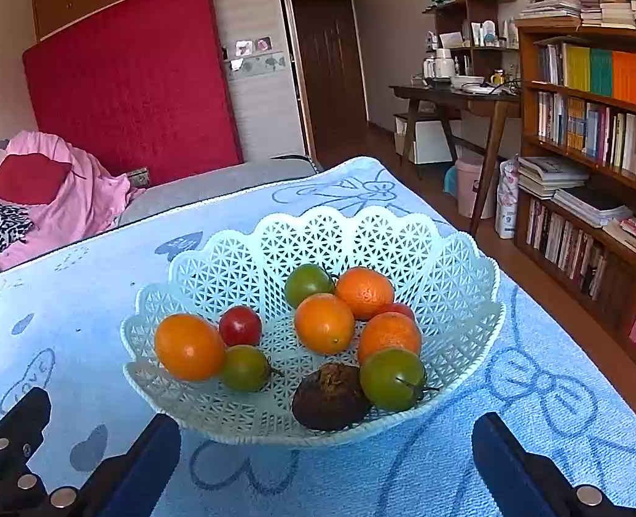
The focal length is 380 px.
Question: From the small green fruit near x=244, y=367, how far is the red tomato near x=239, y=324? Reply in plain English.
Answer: They're about 4.0 centimeters apart.

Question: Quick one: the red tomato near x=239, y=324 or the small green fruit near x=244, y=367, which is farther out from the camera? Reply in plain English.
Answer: The red tomato.

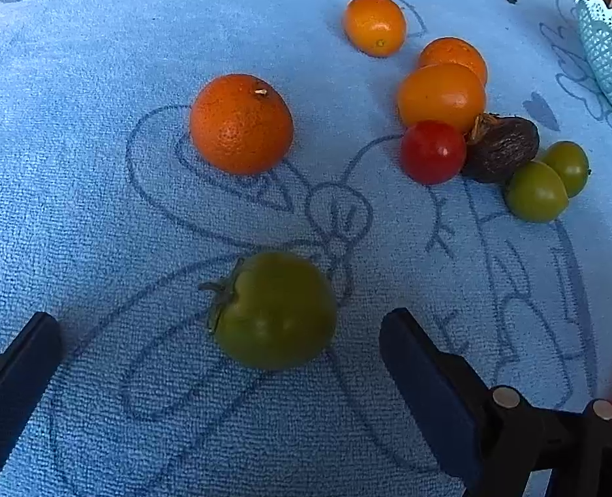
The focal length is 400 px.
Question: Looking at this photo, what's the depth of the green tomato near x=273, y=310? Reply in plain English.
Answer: 10.0 centimeters.

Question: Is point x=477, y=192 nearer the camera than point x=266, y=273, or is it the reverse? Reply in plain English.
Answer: It looks like point x=266, y=273 is nearer.

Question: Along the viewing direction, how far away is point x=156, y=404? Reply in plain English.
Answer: Around 10.5 centimeters.

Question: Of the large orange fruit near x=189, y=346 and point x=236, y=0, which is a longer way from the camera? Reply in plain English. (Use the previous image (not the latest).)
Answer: It would be point x=236, y=0.

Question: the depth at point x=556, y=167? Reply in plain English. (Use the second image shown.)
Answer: About 17.3 centimeters from the camera.

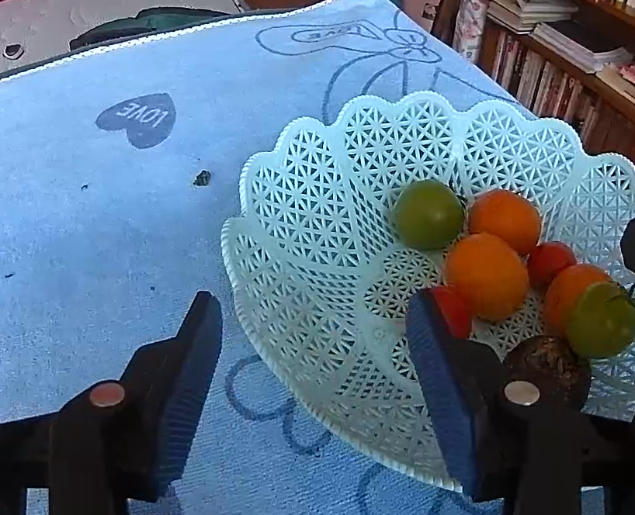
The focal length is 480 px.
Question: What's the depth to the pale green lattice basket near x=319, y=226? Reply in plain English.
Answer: That's 23.0 centimeters.

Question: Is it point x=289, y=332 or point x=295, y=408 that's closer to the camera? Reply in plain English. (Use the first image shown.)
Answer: Going with point x=295, y=408.

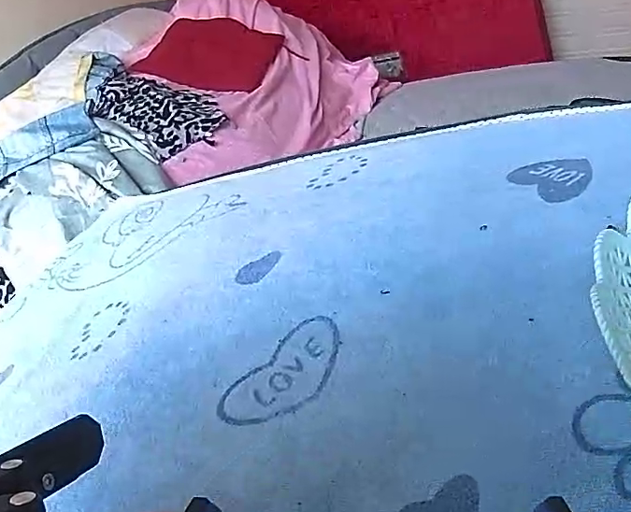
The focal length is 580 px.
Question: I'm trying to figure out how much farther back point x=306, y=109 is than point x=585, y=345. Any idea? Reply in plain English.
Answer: Just about 156.1 centimeters.

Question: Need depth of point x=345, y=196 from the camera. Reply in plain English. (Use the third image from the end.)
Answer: Its depth is about 15.9 centimeters.

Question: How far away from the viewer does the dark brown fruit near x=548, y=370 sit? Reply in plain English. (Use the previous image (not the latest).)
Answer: Depth: 16.5 centimeters.

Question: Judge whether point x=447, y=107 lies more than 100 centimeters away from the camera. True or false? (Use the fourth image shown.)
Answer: true

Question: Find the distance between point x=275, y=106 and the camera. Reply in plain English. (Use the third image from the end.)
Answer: The depth is 13.6 centimeters.

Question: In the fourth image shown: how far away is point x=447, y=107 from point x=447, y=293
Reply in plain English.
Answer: Somewhere around 164.7 centimeters.

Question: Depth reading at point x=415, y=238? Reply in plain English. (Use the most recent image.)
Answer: The camera is 36.5 centimeters from point x=415, y=238.

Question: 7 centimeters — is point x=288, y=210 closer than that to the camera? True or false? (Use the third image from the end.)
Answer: false

